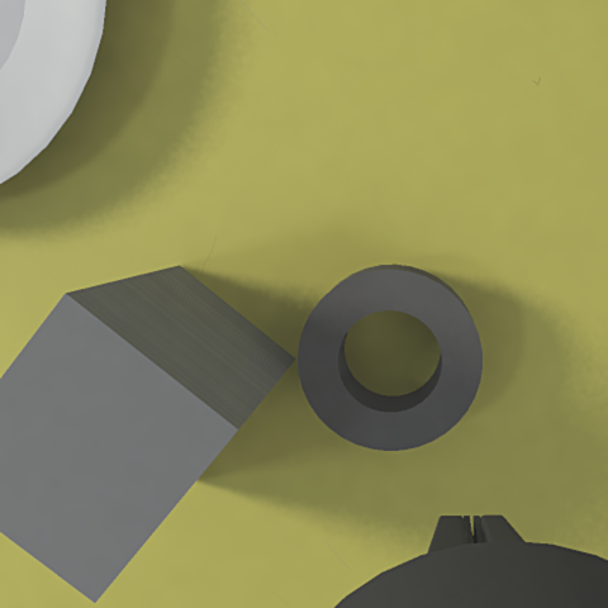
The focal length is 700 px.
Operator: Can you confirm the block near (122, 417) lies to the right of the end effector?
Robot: no
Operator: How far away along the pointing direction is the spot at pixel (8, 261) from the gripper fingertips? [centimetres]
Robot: 9 centimetres
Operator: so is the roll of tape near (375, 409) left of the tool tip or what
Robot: yes
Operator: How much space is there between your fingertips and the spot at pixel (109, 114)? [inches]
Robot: 7 inches
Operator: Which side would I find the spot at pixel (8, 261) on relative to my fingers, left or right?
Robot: left
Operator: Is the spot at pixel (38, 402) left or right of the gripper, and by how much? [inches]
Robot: left: 4 inches
